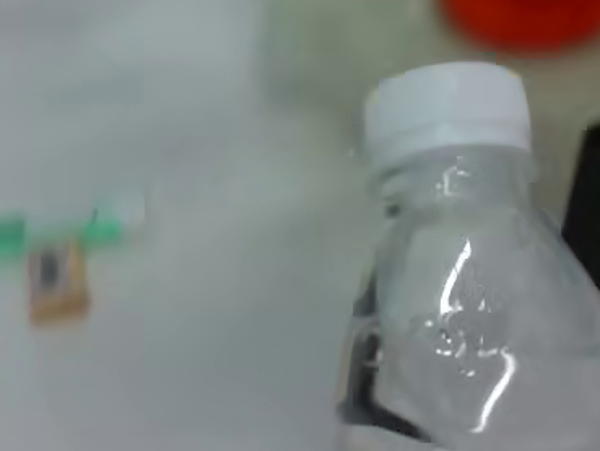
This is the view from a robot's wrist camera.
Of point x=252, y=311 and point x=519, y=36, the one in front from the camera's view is point x=252, y=311.
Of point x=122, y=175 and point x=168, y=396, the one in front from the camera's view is point x=168, y=396.
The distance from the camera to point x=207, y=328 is thirty-eight centimetres.
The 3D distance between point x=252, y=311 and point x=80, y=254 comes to eight centimetres.
